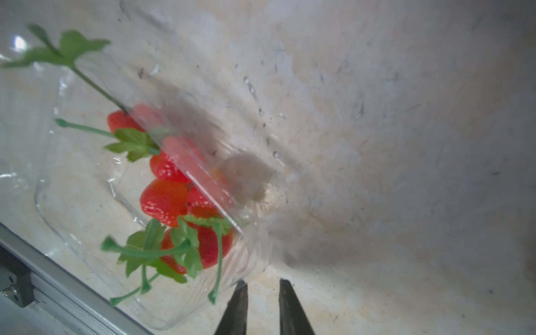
Is my end effector aligned on the red strawberry at (164, 196) inside 4 centimetres? Nope
Tell me the distance from the viewpoint to the red strawberry at (164, 196). Measure in cm. A rough figure will do. Spell it out. Nine centimetres
